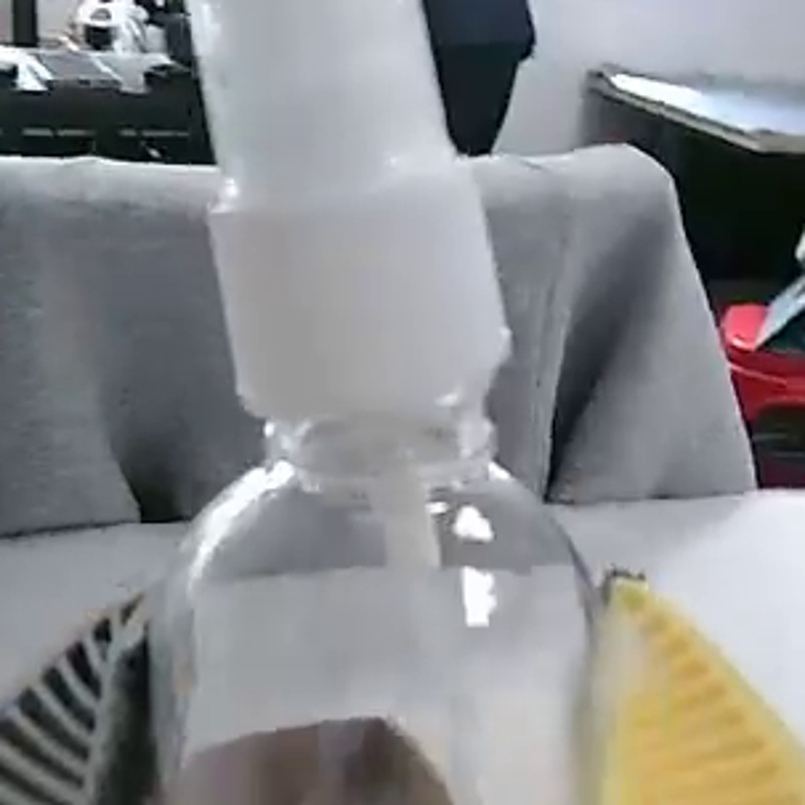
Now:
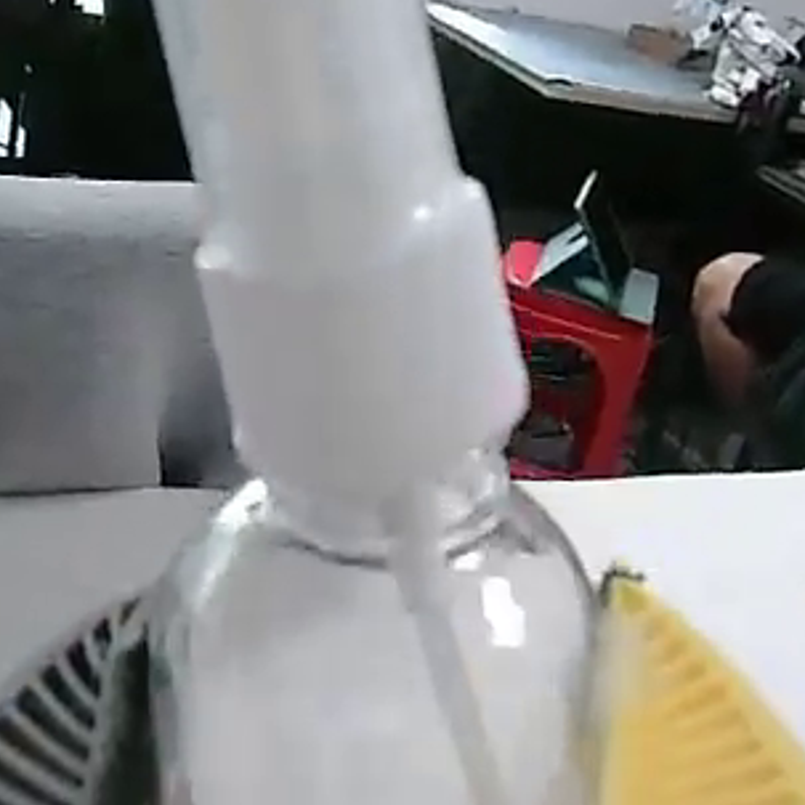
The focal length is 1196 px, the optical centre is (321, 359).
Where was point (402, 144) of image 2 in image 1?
moved
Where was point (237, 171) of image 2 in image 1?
moved
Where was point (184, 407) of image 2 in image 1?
hidden
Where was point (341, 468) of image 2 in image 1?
moved
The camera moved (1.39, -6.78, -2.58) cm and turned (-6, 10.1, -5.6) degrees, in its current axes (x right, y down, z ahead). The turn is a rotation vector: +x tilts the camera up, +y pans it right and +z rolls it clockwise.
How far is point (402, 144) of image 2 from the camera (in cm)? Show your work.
Same point in image 1: it moved, so can't triangulate
Estimated depth: about 9.4 cm
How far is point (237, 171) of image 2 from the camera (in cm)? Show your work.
Same point in image 1: it moved, so can't triangulate
Estimated depth: about 9.5 cm
